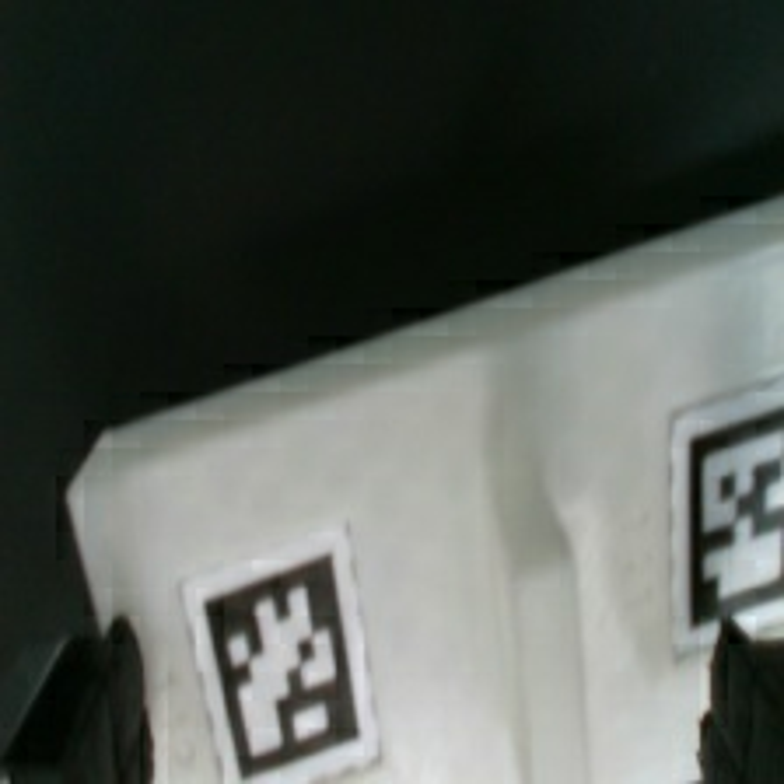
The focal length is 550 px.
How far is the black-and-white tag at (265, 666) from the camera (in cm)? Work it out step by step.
Physical size ≈ 2.5 cm
Endpoints: (203, 679), (361, 647)
Apparent size = √((361 - 203)² + (679 - 647)²) = 161 px
Distance from the camera = focal length · physical size / apparent size = 550 · 2.5 / 161 = 8.5 cm
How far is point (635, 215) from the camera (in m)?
0.091
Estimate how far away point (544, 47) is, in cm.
8.6
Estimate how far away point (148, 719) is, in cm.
8.7
